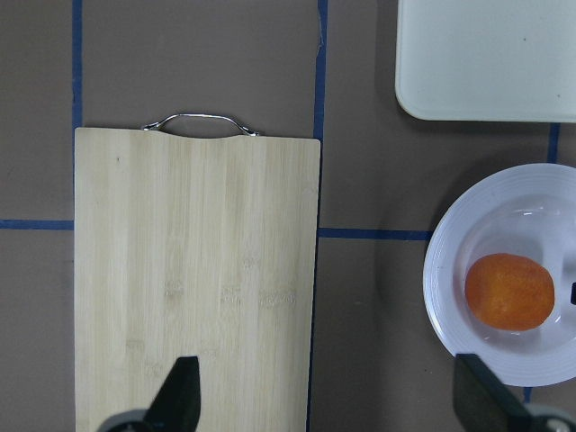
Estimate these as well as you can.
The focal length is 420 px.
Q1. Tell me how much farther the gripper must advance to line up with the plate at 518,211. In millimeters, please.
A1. 263

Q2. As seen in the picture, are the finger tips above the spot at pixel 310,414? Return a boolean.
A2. True

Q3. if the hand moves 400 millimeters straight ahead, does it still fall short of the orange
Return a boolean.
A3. False

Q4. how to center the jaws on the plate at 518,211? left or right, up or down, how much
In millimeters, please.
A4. right: 213, then up: 34

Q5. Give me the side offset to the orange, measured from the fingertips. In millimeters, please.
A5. right: 180

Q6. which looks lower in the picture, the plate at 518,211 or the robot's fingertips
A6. The robot's fingertips

